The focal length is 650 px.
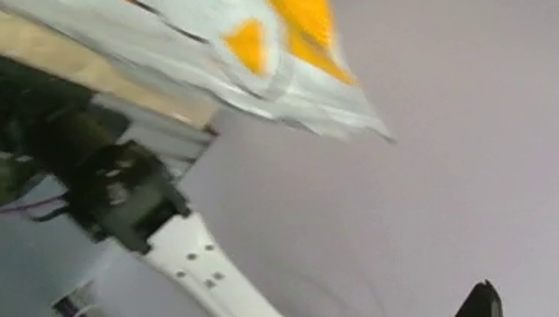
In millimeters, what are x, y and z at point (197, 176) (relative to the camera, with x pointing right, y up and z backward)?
(-105, -27, -917)

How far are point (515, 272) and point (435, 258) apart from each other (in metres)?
0.102

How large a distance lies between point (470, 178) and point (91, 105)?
438 millimetres

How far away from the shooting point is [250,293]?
61.7 centimetres

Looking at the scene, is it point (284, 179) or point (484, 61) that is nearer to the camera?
point (484, 61)

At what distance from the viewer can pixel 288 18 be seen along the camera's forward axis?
29.6cm

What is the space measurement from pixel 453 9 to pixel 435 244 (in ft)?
0.989

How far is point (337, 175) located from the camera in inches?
33.55

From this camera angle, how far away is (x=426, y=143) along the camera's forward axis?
2.691 feet

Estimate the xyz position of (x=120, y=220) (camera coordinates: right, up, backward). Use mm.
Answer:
(-130, -54, -578)

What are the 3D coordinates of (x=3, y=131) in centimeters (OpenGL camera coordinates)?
(-22.7, 2.0, -60.5)

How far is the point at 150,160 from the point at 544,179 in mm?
466

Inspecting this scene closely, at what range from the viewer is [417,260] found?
0.804m

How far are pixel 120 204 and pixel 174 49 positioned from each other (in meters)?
0.400

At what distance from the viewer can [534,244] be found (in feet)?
2.494

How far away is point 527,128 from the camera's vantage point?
78.2 cm

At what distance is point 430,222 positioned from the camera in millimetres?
805

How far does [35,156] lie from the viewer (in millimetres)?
633

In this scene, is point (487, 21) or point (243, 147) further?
point (243, 147)

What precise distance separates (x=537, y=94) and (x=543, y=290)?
0.244 meters

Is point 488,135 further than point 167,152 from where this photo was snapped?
No
